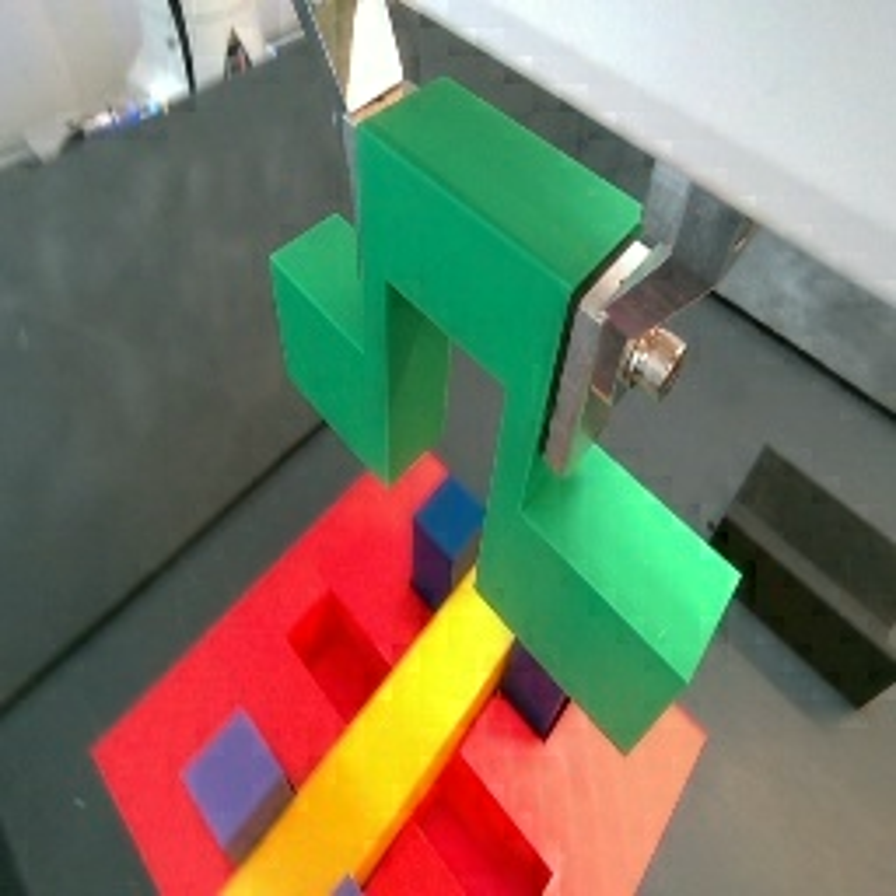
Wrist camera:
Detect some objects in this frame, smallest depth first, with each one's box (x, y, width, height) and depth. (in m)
purple block: [182, 710, 112, 151], 0.223 m
yellow bar: [224, 574, 287, 322], 0.245 m
blue block: [500, 640, 67, 98], 0.279 m
blue block: [413, 476, 70, 133], 0.286 m
red square board: [94, 458, 610, 438], 0.337 m
black rectangular block: [714, 448, 182, 259], 0.404 m

